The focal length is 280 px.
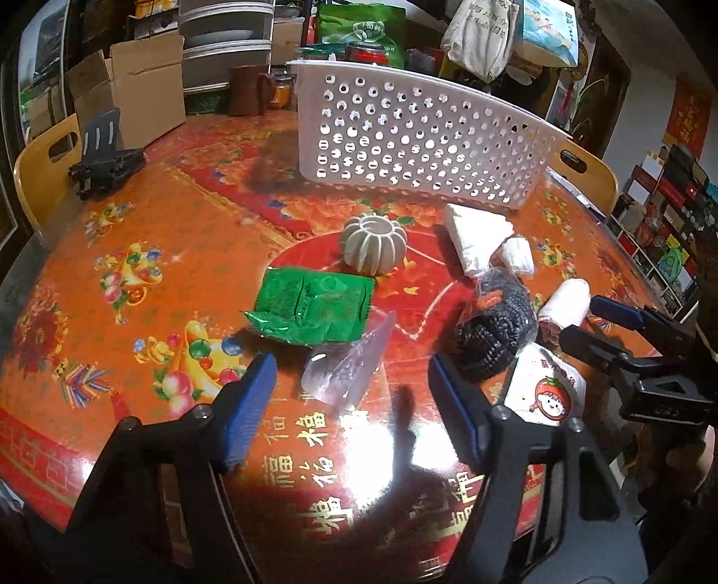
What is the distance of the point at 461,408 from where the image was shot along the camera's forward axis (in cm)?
7.8

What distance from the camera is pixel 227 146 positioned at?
1.080ft

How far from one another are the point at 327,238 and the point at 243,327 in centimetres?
9.7

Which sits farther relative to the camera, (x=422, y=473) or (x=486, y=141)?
(x=486, y=141)

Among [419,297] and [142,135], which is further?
[142,135]

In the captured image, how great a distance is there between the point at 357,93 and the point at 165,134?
429mm

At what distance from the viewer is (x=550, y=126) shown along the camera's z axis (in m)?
0.186

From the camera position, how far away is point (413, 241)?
22.3cm

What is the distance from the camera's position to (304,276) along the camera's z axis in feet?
0.509

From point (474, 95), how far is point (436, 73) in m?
1.155

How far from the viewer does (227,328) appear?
0.147 meters

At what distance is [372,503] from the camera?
0.312ft

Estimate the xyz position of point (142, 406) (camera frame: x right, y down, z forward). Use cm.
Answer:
(-11.0, 6.4, 10.4)

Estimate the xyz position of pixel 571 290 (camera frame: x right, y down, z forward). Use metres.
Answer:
(0.172, 0.005, 0.165)

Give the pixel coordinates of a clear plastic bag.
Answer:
(344,364)

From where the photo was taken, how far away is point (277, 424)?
0.380 ft

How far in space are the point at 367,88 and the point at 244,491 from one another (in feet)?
0.873

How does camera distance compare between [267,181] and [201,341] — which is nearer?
[201,341]
